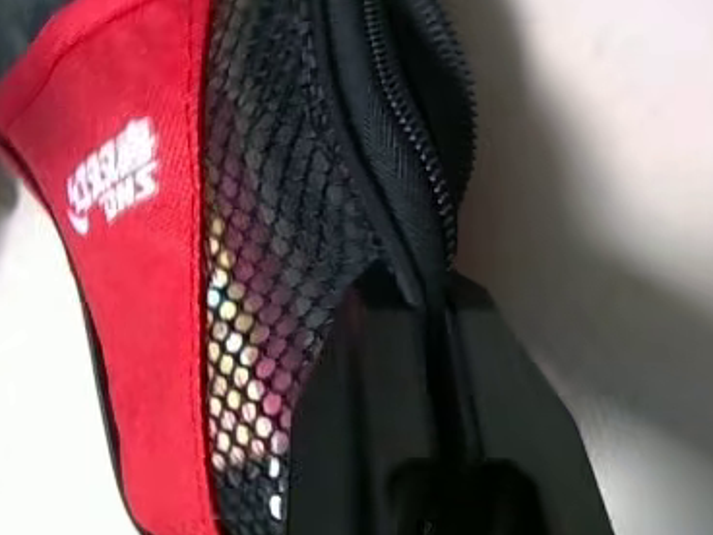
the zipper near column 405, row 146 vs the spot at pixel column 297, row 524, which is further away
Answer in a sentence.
The zipper near column 405, row 146 is farther.

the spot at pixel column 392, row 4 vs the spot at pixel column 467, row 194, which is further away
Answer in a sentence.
The spot at pixel column 467, row 194 is farther.

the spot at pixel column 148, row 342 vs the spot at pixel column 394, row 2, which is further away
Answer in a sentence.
The spot at pixel column 148, row 342 is farther.

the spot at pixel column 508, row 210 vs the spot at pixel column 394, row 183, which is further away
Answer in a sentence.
The spot at pixel column 508, row 210 is farther.

